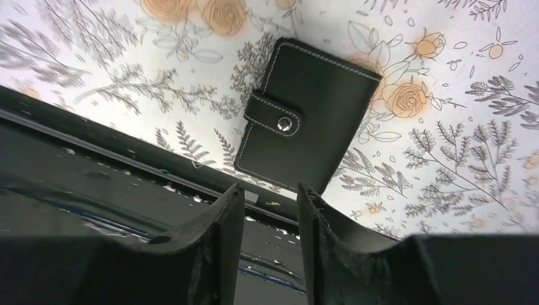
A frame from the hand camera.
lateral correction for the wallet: right by 25 millimeters
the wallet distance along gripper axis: 67 millimeters
